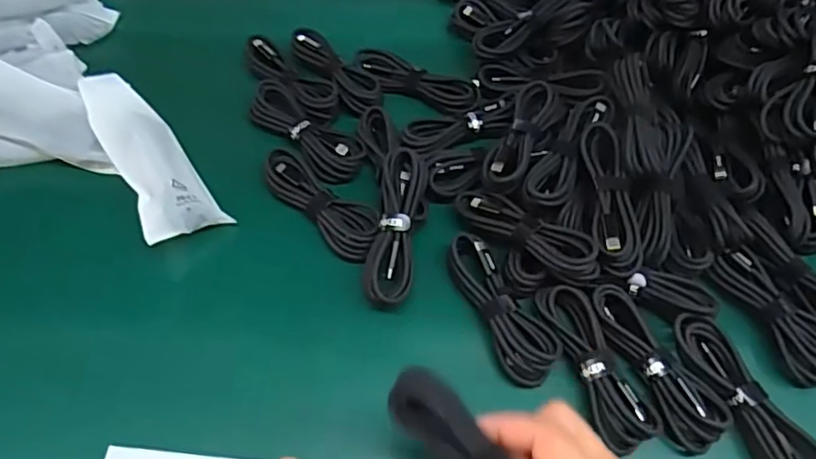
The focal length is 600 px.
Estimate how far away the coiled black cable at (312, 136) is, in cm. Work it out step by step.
Endpoints: (254, 96), (357, 173)
Actual size: about 10.3 cm
Apparent size = sqrt((357 - 254)^2 + (173 - 96)^2) = 129 px
Depth = focal length * actual size / apparent size = 600 * 10.3 / 129 = 47.9 cm
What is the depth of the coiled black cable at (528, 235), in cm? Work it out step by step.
Endpoints: (455, 201), (600, 268)
Actual size: about 10.9 cm
Apparent size = sqrt((600 - 455)^2 + (268 - 201)^2) = 160 px
Depth = focal length * actual size / apparent size = 600 * 10.9 / 160 = 40.9 cm
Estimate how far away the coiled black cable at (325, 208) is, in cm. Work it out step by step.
Endpoints: (264, 166), (372, 243)
Actual size: about 9.6 cm
Apparent size = sqrt((372 - 264)^2 + (243 - 166)^2) = 133 px
Depth = focal length * actual size / apparent size = 600 * 9.6 / 133 = 43.3 cm
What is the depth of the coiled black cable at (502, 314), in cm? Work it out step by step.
Endpoints: (449, 247), (547, 375)
Actual size: about 10.7 cm
Apparent size = sqrt((547 - 449)^2 + (375 - 247)^2) = 161 px
Depth = focal length * actual size / apparent size = 600 * 10.7 / 161 = 39.9 cm
